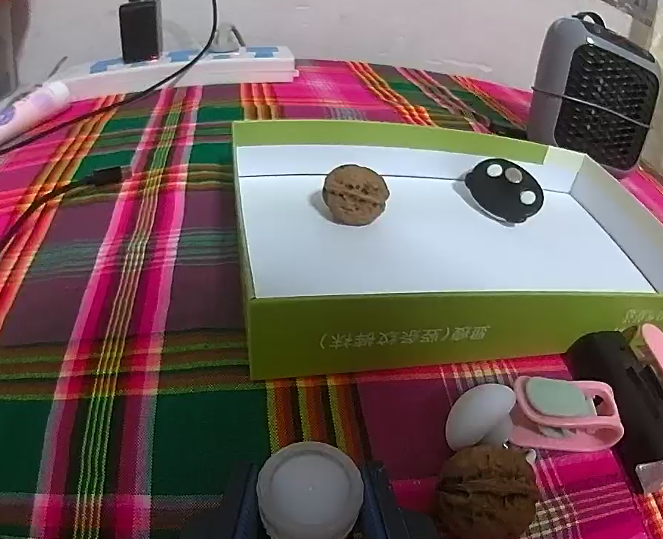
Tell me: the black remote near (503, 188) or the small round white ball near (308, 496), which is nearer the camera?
the small round white ball

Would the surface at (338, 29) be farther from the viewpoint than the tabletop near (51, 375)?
yes

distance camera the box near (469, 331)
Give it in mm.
147 mm

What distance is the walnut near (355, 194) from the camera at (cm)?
20.7 cm

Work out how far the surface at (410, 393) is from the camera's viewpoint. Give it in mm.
148 mm

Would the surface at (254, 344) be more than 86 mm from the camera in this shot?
yes

